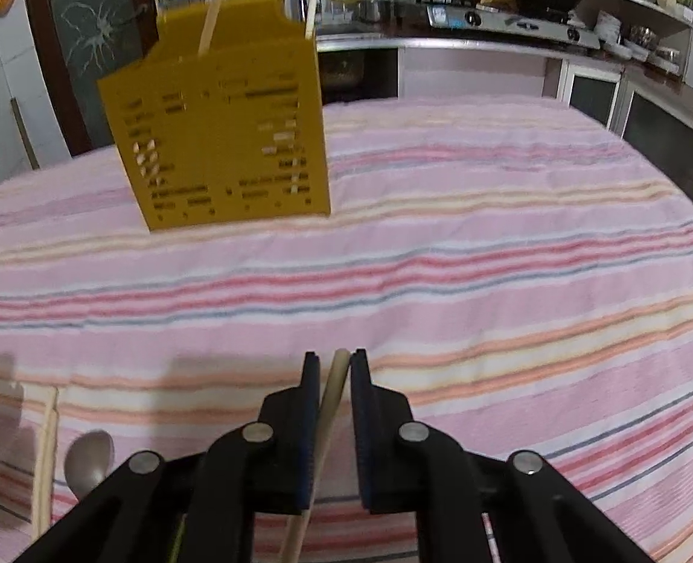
How much distance separates the camera from the surface at (x=431, y=301)? Answer: approx. 20.4 centimetres
Is the surface at (x=474, y=283) more remote from the camera than the surface at (x=78, y=47)? Write 1 for yes and 0 for no. Answer: 0
depth check: the surface at (x=580, y=82) vs the surface at (x=410, y=161), which is farther Answer: the surface at (x=580, y=82)
Give an estimate of the distance between the surface at (x=580, y=82) and the surface at (x=276, y=542). Answer: approx. 143.2 centimetres
Is the surface at (x=276, y=542) or is the surface at (x=462, y=329) the farther one from the camera? Answer: the surface at (x=462, y=329)
what is distance between the surface at (x=410, y=161) and the surface at (x=78, y=47) Answer: approx. 168.3 centimetres
Roughly how far is the surface at (x=431, y=301) from the surface at (x=462, y=329) in the actual scene? Answer: approx. 2.4 centimetres
